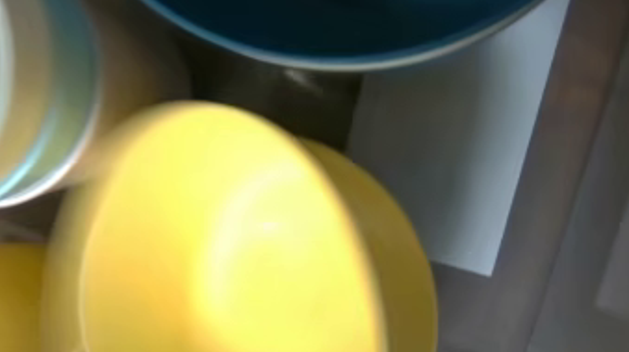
Give the 3D distance separating the point at (422, 191) and the point at (77, 143). Report lengths in inches. No need to be exact. Digits only.
Answer:
5
So how far away from us is the point at (501, 186) in this picture, in inches? No need to be exact. Digits only.
Answer:
9
As seen in the photo, which lies farther from the camera: the point at (550, 347) or the point at (77, 143)?
Answer:
point at (550, 347)
How far does the point at (422, 191) lie from the point of view of this shot, in inches? No need to be exact. Digits only.
Answer:
10
